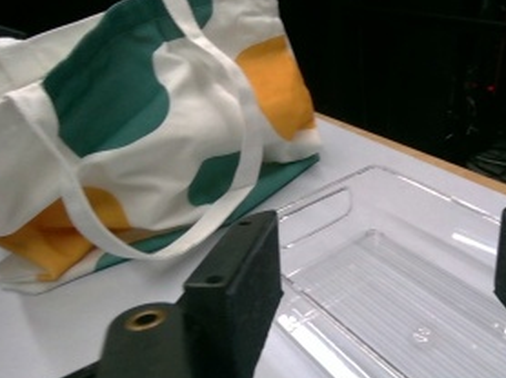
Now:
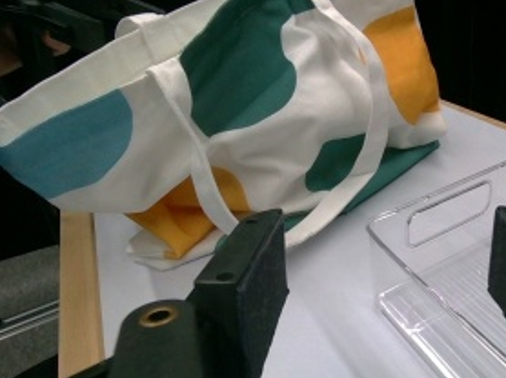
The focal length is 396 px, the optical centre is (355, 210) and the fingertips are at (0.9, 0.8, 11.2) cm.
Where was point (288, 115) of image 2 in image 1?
[163, 135]
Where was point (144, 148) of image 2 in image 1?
[7, 171]
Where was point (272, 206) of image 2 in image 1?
[153, 222]
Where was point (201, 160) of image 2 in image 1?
[71, 181]
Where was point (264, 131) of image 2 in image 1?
[140, 151]
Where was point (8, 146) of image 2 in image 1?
out of view
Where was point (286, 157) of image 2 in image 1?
[164, 174]
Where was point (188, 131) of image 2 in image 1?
[54, 153]
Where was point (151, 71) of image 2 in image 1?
[10, 97]
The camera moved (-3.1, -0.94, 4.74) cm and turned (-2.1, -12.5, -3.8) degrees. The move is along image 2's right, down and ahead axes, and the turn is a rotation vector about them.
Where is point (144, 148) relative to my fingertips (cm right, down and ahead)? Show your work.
Same point in image 1: (7, 171)
Lens distortion: small
With the camera's turn undone = (7, 171) rotated by (2.1, 12.5, 3.8) degrees = (139, 146)
Parallax in x = 139 - 144 = -5 px, too small to triangulate
Depth by eye ~ 28.6 cm
Right of the camera = (x - centre x) * depth / focal length = (144 - 355) * 28.6 / 396 = -15.2 cm
Down from the camera = (y - centre y) * depth / focal length = (148 - 210) * 28.6 / 396 = -4.5 cm
From the fingertips = (right, down, depth) - fingertips = (-15.2, -4.5, 28.6) - (0.9, 0.8, 11.2) = (-16.1, -5.3, 17.4) cm
Would closing now pinch that exact spot? no
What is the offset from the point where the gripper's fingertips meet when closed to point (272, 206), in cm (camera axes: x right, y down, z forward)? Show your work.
Same point in image 1: (153, 222)
Lens distortion: small, but the parallax is too slight for a reliable depth
Depth by eye ~ 35.9 cm
Right of the camera = (x - centre x) * depth / focal length = (272 - 355) * 35.9 / 396 = -7.5 cm
Down from the camera = (y - centre y) * depth / focal length = (206 - 210) * 35.9 / 396 = -0.4 cm
From the fingertips = (right, down, depth) - fingertips = (-7.5, -0.4, 35.9) - (0.9, 0.8, 11.2) = (-8.4, -1.2, 24.7) cm
Would closing now pinch that exact spot? no
